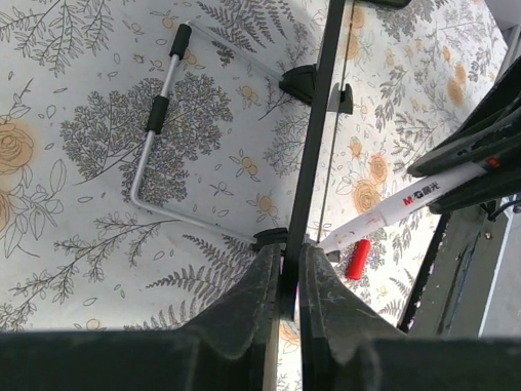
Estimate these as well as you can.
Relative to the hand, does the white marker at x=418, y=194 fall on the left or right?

Right

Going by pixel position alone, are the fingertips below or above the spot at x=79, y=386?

Above

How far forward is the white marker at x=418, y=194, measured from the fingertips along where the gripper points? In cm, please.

2.9 cm

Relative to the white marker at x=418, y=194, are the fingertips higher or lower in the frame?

Lower

